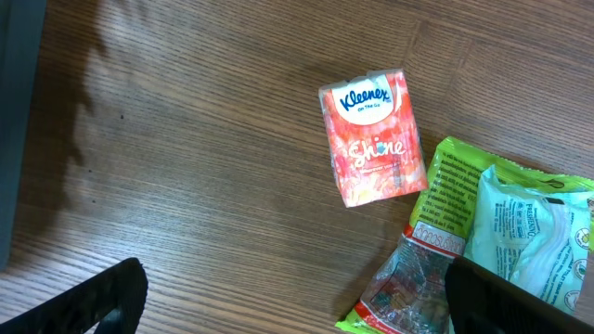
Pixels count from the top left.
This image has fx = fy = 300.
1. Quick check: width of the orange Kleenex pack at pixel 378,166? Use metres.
The orange Kleenex pack at pixel 378,166: about 0.051 metres.
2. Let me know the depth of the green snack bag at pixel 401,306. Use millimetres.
That's 215 millimetres.
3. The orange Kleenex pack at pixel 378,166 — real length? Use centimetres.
Roughly 7.5 centimetres at its longest.
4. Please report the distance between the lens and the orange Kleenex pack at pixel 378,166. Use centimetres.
18.0 centimetres or so.
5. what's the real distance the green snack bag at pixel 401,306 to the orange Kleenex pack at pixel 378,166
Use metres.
The distance is about 0.109 metres.
